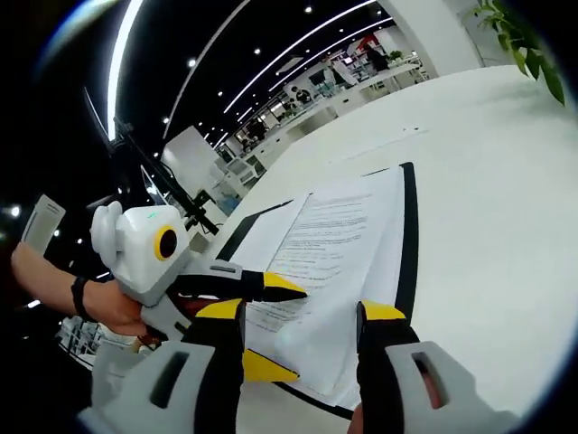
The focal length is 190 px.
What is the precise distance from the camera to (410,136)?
304mm

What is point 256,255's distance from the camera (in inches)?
13.29

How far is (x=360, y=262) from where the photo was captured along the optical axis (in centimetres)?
17.7

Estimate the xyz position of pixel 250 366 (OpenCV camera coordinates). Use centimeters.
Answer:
(-3.2, 10.3, 10.3)

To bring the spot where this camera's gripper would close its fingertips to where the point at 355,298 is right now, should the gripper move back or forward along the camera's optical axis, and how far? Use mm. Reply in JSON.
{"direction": "forward", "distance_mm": 25}

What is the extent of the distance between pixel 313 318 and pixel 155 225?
0.155m

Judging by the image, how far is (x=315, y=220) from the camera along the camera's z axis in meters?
0.292

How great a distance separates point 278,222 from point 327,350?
27.7 cm

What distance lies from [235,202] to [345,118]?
11.789 feet

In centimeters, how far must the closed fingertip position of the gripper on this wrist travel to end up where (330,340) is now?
4.4

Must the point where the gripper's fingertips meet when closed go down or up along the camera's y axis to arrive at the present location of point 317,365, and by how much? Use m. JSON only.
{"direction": "down", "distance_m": 0.054}

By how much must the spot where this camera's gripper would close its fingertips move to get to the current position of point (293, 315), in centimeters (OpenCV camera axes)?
(-0.7, 3.5, 5.5)

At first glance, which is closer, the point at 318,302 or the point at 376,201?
the point at 318,302

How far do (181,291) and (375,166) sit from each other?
1.123 ft

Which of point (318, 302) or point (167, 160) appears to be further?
point (167, 160)

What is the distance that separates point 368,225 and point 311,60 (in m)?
6.604

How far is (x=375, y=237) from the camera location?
18.9 cm

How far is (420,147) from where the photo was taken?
25.8cm

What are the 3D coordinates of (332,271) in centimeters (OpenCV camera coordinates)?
(3.8, 5.3, 19.3)

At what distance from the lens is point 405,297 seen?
0.129 metres

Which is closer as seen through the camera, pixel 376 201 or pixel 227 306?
pixel 227 306

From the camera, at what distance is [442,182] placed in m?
0.182

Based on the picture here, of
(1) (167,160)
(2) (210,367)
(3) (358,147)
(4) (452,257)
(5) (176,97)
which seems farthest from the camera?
(1) (167,160)

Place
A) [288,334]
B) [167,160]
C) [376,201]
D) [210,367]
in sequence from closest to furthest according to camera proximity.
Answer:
[210,367], [288,334], [376,201], [167,160]

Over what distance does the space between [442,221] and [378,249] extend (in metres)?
0.074

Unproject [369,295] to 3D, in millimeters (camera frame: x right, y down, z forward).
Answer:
(62, 62, 144)

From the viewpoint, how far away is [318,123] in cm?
321.4
